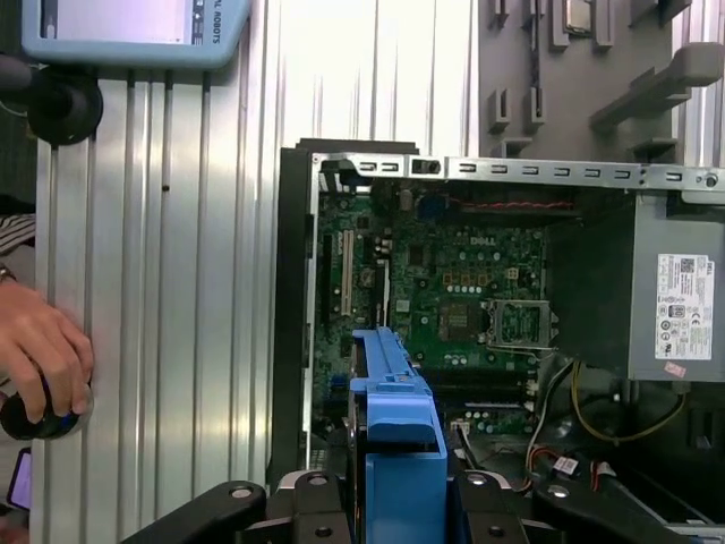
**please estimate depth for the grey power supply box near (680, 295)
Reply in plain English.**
32.7 cm or so.

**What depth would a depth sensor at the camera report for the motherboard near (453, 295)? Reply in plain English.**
Close to 46.7 cm.

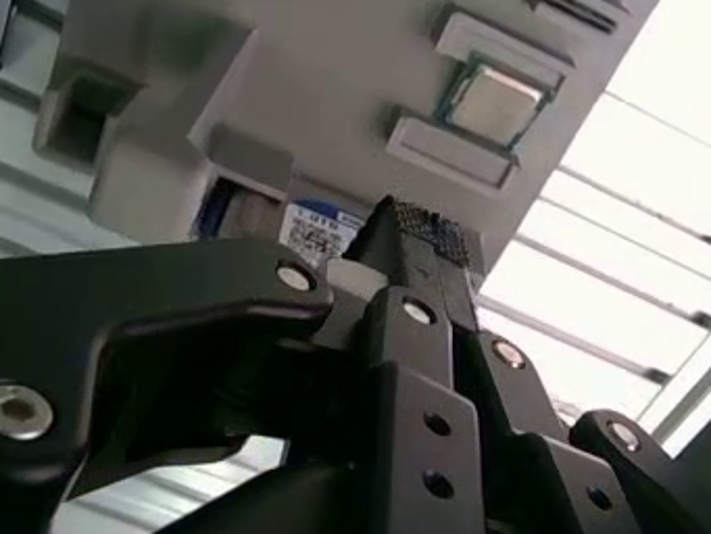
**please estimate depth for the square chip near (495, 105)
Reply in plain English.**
34.7 cm or so.

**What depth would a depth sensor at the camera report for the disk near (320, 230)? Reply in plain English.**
Close to 34.1 cm.

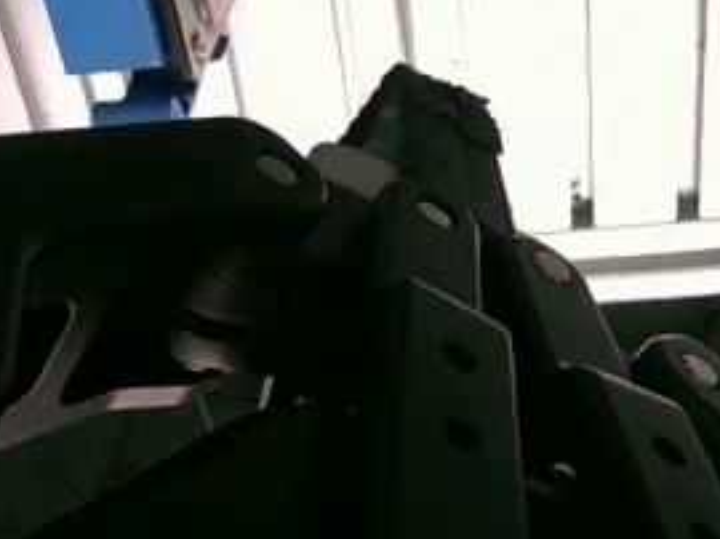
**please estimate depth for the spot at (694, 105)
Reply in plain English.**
38.0 cm or so.

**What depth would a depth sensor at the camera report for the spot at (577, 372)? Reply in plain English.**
Close to 10.9 cm.

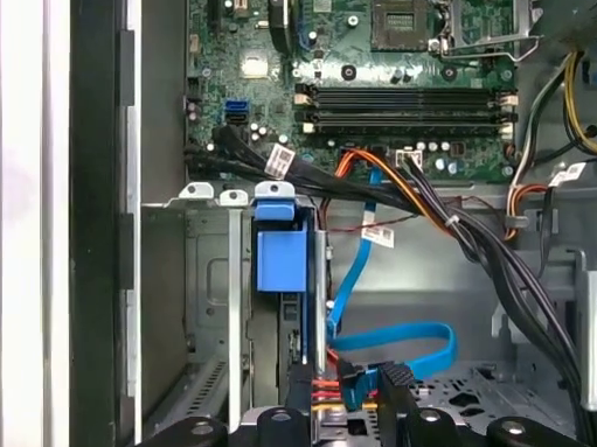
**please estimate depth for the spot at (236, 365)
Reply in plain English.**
20.9 cm or so.

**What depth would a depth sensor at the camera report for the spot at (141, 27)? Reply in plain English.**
Close to 19.7 cm.

